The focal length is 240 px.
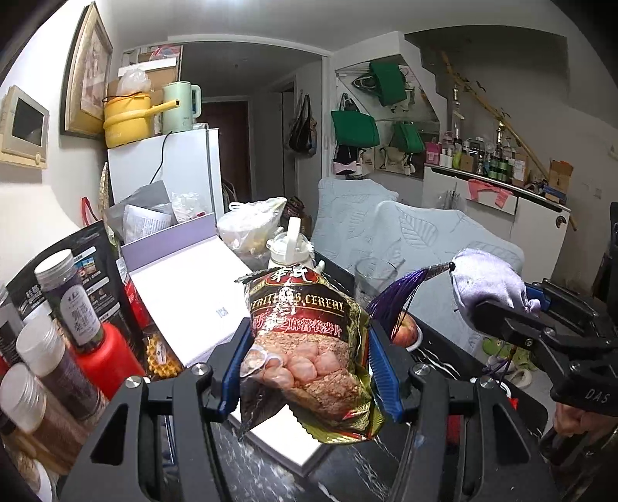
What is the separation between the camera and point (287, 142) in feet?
9.223

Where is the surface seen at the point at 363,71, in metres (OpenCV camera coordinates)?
(0.535, -1.823, 1.689)

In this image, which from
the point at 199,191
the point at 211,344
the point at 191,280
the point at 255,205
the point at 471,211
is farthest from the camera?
the point at 471,211

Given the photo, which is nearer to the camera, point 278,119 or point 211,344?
point 211,344

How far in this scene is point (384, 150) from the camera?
7.306 ft

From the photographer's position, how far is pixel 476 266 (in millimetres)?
111

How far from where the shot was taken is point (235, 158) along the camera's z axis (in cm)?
346.1

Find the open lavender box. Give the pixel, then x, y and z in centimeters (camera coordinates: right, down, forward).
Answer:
(185, 294), at (-21.8, 5.8, 38.3)

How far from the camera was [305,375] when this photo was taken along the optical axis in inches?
2.94

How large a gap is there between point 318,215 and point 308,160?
1.407 metres

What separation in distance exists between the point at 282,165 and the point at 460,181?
93.11 inches

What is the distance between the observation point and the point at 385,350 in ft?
0.292

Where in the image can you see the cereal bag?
(305, 344)

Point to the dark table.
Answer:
[348, 475]

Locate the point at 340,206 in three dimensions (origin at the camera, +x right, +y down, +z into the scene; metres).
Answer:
(0.141, -0.238, 1.012)

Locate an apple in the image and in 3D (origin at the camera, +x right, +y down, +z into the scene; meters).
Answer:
[406,330], at (0.156, 0.110, 0.342)

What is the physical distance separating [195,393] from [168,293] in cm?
37.4

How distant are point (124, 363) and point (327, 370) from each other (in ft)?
0.972

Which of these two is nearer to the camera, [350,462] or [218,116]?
[350,462]

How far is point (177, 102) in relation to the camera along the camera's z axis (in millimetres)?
640

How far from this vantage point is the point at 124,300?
1.025 feet
